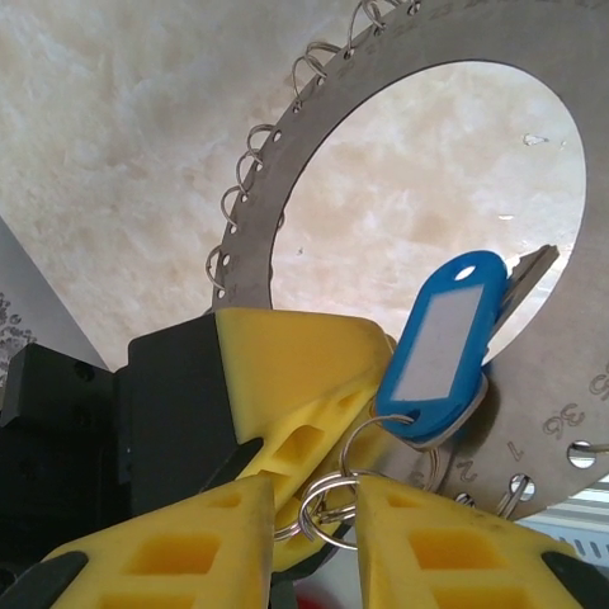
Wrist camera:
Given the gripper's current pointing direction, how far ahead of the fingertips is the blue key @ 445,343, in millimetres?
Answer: 16 mm
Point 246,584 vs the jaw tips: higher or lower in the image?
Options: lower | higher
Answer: lower
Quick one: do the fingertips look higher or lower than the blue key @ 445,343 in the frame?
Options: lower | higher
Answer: lower
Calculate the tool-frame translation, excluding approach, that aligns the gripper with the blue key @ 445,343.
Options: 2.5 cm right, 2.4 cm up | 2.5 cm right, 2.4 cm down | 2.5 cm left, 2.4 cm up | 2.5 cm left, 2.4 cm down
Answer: 2.5 cm right, 2.4 cm up
